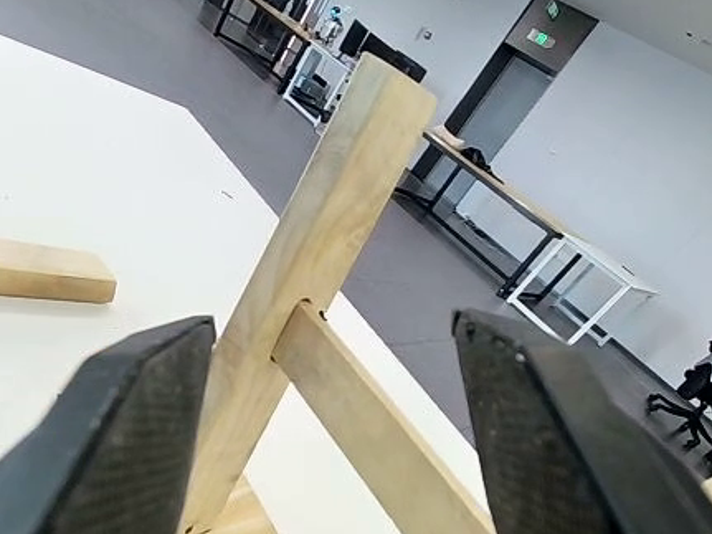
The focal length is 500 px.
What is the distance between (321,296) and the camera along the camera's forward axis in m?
0.201

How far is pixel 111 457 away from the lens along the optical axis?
0.062 meters

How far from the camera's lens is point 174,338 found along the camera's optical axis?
8.3 centimetres

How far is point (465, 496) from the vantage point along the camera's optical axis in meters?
0.159

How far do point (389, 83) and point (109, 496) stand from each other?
0.477ft

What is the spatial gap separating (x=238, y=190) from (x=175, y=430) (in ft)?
1.813

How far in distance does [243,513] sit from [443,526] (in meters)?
0.138

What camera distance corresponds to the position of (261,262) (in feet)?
0.638

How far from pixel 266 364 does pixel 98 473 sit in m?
0.146

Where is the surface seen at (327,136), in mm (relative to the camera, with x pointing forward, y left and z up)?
(178, 10, 46)

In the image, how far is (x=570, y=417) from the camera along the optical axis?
0.208ft

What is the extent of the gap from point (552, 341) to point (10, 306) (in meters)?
0.318

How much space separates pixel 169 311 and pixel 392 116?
25.4 cm

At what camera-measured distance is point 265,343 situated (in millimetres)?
197

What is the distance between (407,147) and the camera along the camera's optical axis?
186 millimetres

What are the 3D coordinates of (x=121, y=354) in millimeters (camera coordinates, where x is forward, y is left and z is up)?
(73, 34, -13)

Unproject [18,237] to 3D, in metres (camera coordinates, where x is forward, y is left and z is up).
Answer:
(0.344, 0.233, 0.021)

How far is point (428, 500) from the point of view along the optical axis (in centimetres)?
16.4
